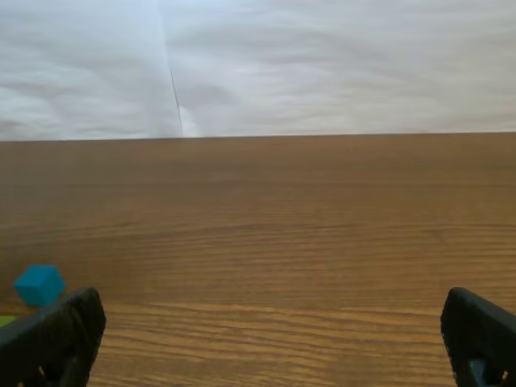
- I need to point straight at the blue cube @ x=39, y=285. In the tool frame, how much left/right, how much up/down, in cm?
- Move the gripper 21.5 centimeters to the left and 14.8 centimeters down.
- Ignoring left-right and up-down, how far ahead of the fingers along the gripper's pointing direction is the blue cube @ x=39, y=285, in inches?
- 6.5 inches forward.
